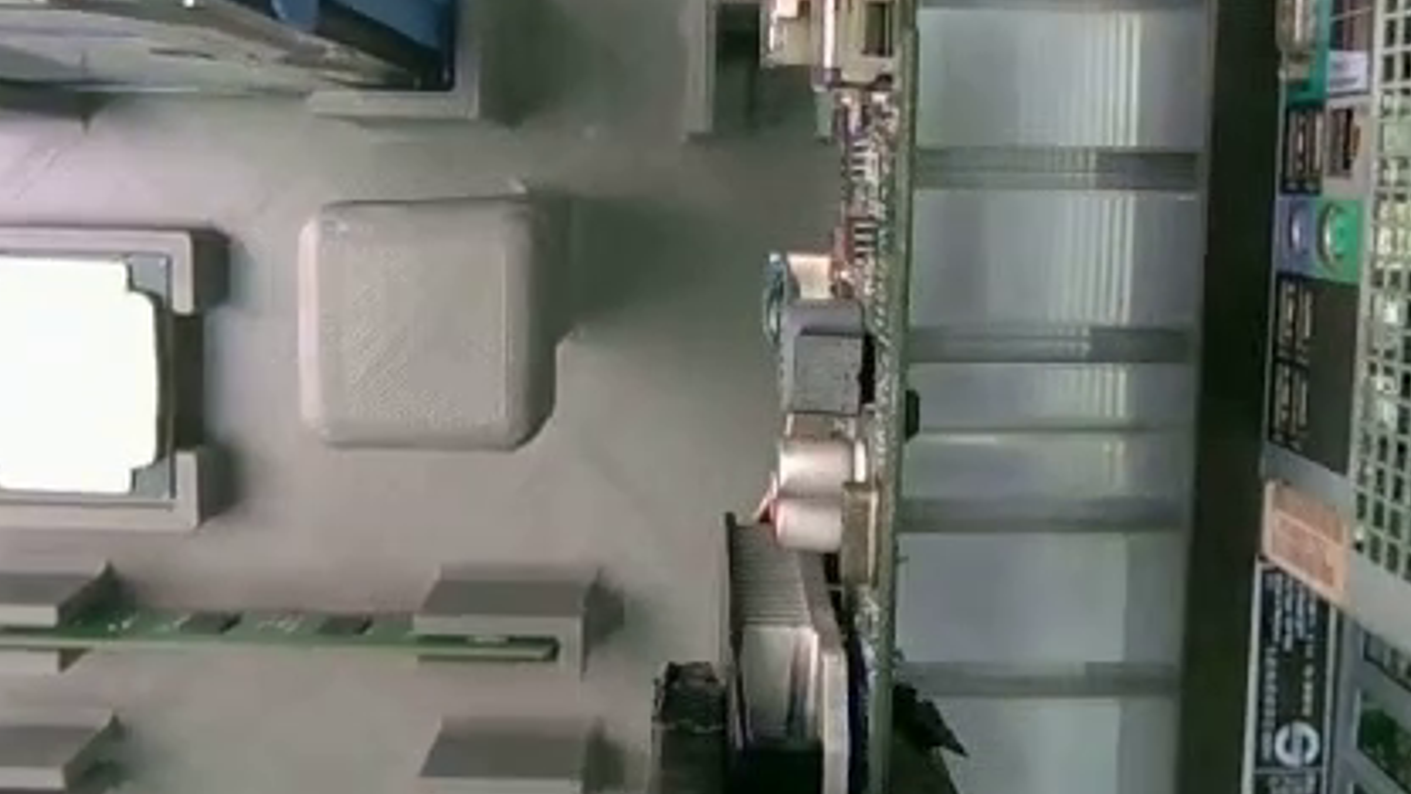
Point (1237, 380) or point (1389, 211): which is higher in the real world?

point (1389, 211)

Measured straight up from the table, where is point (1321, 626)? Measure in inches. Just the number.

0.7

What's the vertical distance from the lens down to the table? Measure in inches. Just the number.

11.9

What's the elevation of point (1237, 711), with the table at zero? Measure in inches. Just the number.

0.7

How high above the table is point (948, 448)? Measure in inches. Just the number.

0.0

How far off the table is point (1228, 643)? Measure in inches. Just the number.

0.7

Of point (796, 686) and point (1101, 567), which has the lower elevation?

point (1101, 567)

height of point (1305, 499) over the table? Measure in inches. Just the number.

1.5

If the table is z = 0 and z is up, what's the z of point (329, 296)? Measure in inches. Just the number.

5.8

